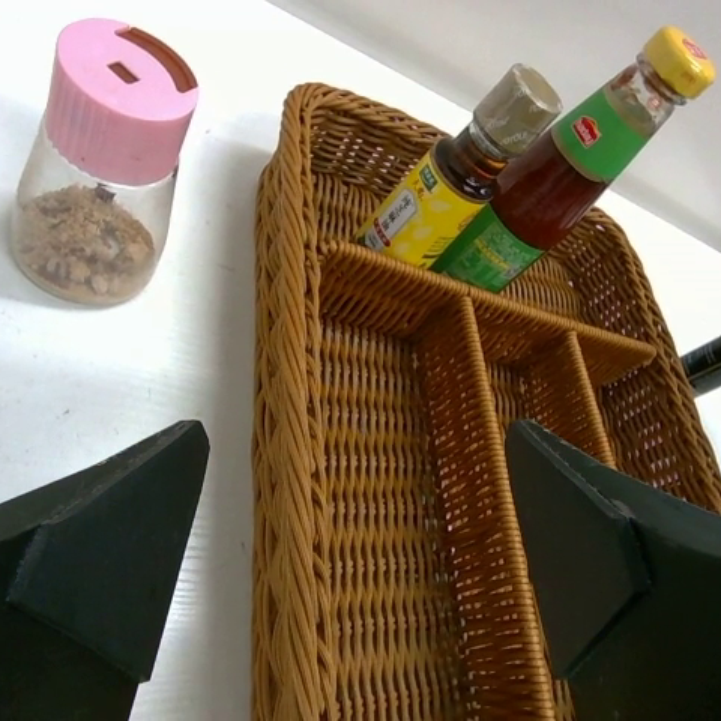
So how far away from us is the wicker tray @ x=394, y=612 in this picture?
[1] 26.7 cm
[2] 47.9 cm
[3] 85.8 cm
[1]
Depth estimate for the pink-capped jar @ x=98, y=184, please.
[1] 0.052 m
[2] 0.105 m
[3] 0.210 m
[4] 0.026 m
[3]
